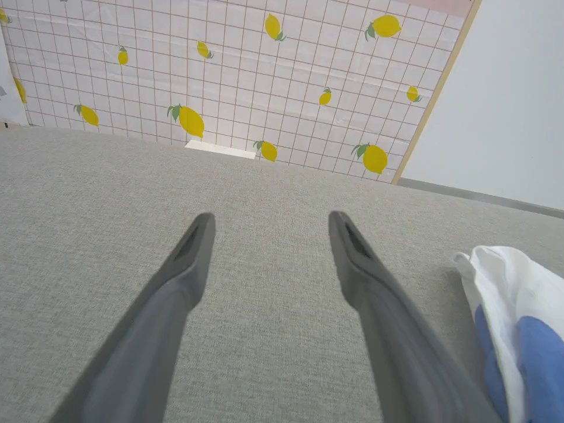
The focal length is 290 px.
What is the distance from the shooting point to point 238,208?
0.977ft

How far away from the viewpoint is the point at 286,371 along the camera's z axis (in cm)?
18.0

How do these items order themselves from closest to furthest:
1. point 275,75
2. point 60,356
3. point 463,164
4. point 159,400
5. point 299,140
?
point 159,400
point 60,356
point 275,75
point 299,140
point 463,164

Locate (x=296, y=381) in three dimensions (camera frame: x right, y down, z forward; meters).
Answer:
(0.009, 0.102, 0.176)

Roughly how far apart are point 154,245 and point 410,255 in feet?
0.791

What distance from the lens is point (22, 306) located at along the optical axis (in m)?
0.170

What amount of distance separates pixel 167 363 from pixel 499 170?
1.370 m

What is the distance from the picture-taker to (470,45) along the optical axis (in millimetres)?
877

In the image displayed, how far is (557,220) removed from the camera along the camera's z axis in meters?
0.476

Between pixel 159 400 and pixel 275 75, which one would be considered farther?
pixel 275 75

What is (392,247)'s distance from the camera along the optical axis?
0.297 metres

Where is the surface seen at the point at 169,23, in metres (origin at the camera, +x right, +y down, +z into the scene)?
(-0.302, -0.509, 0.723)

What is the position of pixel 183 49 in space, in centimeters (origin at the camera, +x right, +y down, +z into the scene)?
(-27.5, -45.4, 76.1)

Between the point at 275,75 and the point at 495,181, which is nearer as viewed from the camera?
the point at 275,75

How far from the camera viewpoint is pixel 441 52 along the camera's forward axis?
75.7cm

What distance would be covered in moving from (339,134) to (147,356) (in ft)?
2.943

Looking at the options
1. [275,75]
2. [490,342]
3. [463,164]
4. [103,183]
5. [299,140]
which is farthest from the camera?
[463,164]

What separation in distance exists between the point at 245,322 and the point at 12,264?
17.5 cm

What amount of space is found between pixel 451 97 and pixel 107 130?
1.156 m

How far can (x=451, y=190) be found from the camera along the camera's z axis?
1174mm

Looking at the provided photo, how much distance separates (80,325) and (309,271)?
169 millimetres

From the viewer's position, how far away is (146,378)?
0.061 meters

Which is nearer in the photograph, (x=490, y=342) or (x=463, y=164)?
(x=490, y=342)
